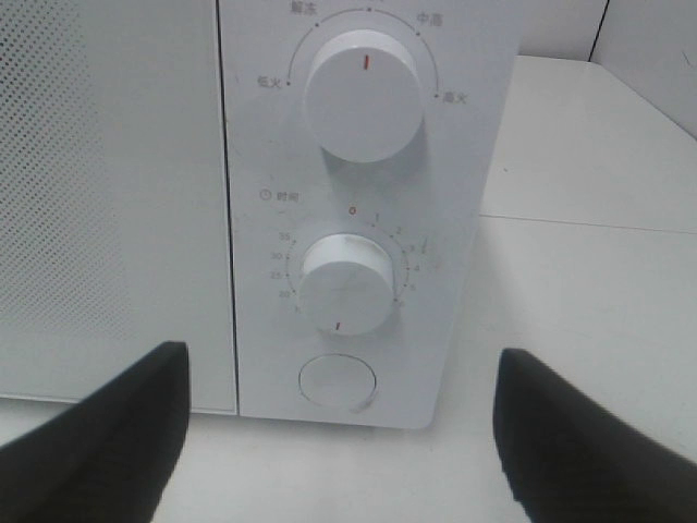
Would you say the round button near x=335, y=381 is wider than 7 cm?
no
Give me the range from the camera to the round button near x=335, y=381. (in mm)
roughly 249 mm
